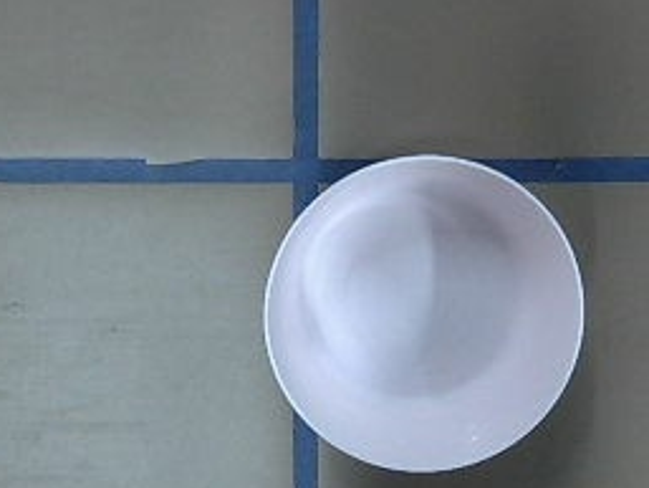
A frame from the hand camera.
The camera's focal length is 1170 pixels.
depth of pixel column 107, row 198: 467 mm
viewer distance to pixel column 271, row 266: 471 mm
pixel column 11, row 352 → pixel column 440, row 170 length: 189 mm
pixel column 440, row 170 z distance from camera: 431 mm
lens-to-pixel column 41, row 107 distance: 461 mm
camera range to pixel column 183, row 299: 473 mm
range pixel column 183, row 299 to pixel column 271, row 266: 38 mm
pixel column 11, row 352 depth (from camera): 475 mm
